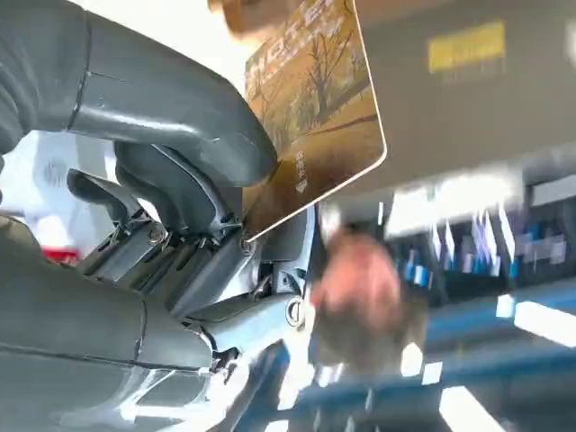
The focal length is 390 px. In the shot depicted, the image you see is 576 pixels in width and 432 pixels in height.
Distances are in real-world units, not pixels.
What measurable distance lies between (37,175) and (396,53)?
1358mm

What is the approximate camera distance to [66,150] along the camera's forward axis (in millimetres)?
1320

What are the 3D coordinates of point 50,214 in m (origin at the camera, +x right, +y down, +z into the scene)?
(-0.840, -0.005, 1.335)

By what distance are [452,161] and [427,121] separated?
0.156ft

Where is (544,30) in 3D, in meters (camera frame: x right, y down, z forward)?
(0.248, -0.180, 0.386)

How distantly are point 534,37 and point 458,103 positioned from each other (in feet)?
0.341

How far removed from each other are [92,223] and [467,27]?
1.286 meters

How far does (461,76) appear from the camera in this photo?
15.06 inches

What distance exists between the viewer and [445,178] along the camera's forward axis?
0.348 m

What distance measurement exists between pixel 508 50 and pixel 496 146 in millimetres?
109

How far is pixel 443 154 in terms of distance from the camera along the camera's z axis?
35.6 centimetres

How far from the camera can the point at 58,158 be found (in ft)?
4.333

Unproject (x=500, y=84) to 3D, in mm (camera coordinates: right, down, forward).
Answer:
(199, -124, 372)

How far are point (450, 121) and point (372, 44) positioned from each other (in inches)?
4.80

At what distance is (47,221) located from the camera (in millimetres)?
1339

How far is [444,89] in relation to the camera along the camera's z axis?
0.381 metres

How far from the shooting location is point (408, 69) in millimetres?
396

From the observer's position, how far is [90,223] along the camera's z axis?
132.7 centimetres
